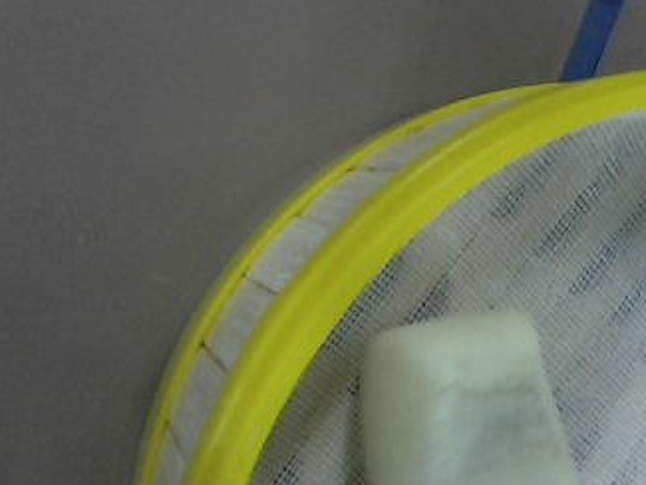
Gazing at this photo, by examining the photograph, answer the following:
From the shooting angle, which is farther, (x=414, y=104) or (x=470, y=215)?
(x=414, y=104)

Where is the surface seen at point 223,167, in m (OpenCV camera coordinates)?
(-0.023, -0.017, 0.215)

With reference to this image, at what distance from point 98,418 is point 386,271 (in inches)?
2.86

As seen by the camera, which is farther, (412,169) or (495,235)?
(495,235)

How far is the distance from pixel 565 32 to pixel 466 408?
0.106 m

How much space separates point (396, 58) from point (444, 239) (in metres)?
0.050

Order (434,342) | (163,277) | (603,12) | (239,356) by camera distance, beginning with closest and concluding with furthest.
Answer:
(239,356) → (434,342) → (163,277) → (603,12)

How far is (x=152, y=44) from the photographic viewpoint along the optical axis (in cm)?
20.8

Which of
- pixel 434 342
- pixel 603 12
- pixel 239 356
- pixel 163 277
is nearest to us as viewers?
pixel 239 356

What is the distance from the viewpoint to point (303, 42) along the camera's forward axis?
21.8cm

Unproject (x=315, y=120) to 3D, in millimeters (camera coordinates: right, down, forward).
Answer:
(-2, -29, 220)

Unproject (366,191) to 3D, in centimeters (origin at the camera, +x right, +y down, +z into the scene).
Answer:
(0.9, -1.1, 19.2)

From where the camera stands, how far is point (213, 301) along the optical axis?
0.688ft

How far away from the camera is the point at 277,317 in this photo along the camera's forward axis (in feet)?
0.543

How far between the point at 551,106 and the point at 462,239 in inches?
1.49

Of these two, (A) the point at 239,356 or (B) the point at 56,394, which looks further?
(B) the point at 56,394

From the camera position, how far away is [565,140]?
0.205 metres

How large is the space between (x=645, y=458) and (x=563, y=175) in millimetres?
77

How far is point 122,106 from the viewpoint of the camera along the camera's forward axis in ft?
0.681

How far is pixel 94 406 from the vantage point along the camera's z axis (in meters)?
0.212

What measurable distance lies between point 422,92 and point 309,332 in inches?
3.41

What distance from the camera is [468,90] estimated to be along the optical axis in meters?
0.231

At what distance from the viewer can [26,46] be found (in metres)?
0.201
